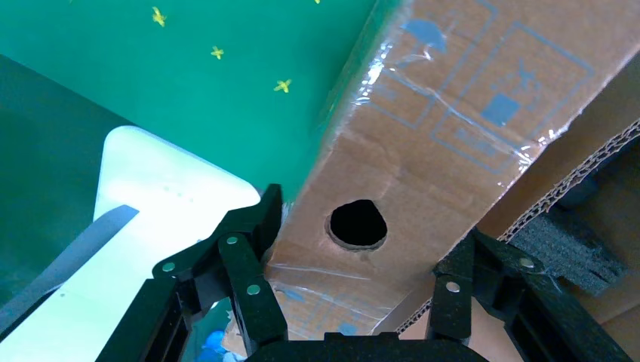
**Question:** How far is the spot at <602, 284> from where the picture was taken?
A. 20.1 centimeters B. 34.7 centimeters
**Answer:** B.

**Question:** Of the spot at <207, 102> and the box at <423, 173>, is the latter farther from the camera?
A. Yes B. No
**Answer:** B.

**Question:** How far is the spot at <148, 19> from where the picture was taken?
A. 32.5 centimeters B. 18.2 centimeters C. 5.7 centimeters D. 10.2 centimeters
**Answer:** A.

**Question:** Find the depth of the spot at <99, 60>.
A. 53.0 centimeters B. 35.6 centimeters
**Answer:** B.

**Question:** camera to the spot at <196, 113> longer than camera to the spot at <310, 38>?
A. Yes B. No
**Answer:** A.

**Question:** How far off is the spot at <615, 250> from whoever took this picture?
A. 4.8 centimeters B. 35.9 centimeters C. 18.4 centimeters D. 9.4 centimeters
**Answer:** B.

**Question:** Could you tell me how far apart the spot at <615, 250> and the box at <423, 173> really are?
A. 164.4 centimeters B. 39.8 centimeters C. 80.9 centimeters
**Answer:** B.

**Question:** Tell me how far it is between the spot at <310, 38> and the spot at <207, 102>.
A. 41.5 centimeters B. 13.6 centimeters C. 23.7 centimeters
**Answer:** B.

